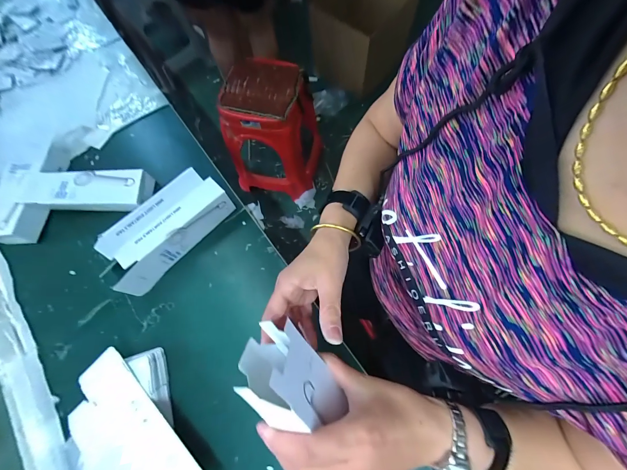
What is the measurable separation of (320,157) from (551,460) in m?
1.245

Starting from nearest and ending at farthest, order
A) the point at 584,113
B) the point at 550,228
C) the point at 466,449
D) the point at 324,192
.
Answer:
1. the point at 584,113
2. the point at 550,228
3. the point at 466,449
4. the point at 324,192

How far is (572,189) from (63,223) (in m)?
0.675

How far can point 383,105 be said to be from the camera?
386 mm

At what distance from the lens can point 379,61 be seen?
1.347m

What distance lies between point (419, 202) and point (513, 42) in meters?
0.121

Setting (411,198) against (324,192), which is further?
(324,192)

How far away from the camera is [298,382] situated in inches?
8.48

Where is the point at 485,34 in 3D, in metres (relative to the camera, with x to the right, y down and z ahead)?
(0.120, -0.140, 0.186)

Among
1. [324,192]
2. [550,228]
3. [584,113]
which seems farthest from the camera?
[324,192]

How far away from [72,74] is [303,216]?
890 millimetres

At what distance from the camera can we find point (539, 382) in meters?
0.187

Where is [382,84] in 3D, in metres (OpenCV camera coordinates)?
(0.390, -0.846, 1.497)

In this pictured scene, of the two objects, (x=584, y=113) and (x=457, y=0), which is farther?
(x=457, y=0)

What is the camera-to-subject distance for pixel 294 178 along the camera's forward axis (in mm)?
1186

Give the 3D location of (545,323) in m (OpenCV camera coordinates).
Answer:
(0.152, 0.058, 0.174)

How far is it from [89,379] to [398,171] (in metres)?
0.486

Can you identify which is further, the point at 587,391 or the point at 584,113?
the point at 587,391

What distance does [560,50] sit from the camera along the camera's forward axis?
140 mm

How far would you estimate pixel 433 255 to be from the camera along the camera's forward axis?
0.236m

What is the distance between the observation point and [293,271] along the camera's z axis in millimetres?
290

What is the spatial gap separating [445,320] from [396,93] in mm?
248

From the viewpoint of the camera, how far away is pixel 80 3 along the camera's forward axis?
25.78 inches
